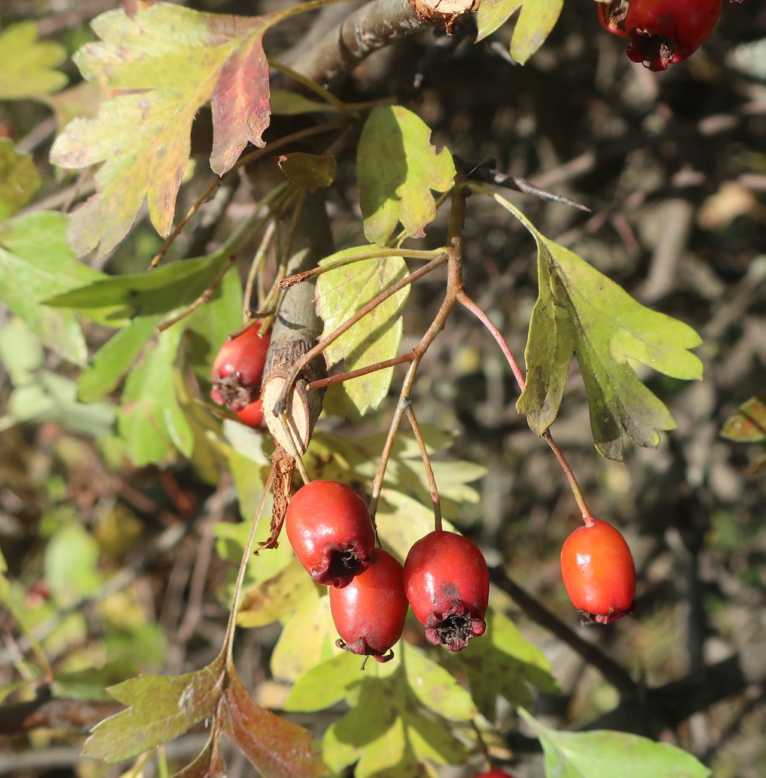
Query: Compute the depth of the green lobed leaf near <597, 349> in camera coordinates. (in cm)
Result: 12.0 cm
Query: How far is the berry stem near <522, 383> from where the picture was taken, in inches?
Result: 4.5 in
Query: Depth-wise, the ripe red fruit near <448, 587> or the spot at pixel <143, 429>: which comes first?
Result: The ripe red fruit near <448, 587>
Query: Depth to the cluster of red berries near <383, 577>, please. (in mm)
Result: 111 mm
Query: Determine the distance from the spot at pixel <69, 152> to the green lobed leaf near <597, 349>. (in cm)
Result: 6.0 cm
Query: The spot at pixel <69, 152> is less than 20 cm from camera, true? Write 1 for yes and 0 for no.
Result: 1
